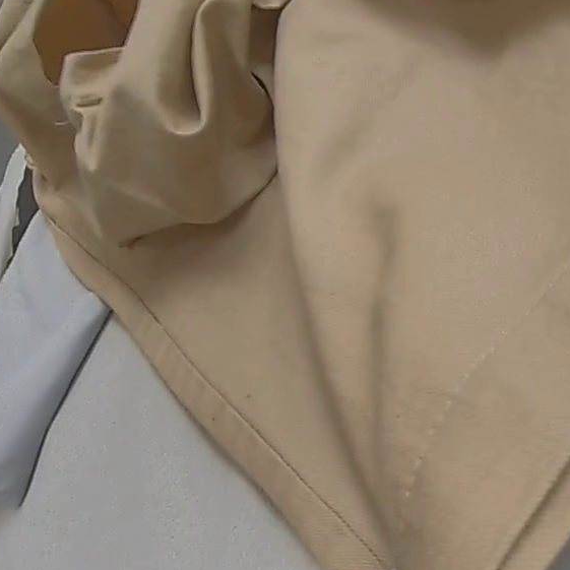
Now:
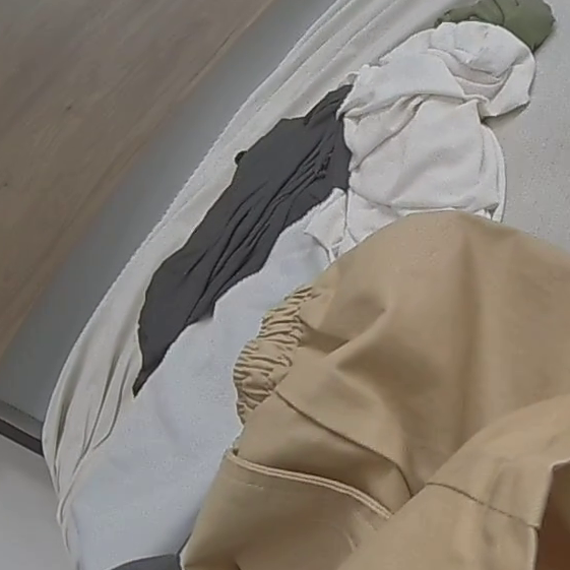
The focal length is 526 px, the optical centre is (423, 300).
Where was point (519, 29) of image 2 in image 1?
out of view
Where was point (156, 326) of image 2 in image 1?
[27, 197]
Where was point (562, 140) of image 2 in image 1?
out of view
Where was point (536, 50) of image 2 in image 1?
out of view
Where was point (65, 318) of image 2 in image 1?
out of view
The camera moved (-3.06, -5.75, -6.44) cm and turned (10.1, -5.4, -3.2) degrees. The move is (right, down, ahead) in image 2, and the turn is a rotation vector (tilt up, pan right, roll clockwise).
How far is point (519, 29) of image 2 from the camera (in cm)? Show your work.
Match in image 1: out of view, so can't triangulate
Depth by eye: about 39.4 cm
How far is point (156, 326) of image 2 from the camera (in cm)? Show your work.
Match in image 1: (27, 197)
Lens distortion: too large to triangulate
Depth by eye: about 46.4 cm
